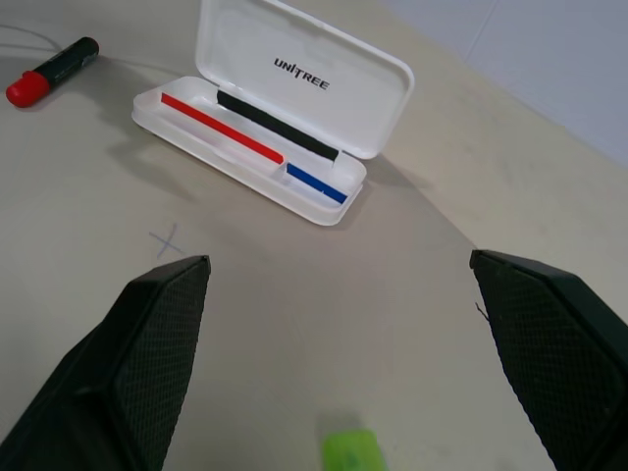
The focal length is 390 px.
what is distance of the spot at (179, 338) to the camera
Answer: 80 mm.
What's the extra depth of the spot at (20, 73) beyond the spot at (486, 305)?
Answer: 253 mm.
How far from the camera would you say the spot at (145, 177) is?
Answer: 306 mm.
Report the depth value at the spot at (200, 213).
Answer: 291 mm.
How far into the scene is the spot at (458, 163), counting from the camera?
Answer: 465 mm.
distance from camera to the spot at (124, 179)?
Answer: 299 mm.
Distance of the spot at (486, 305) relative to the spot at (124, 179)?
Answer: 283 mm.
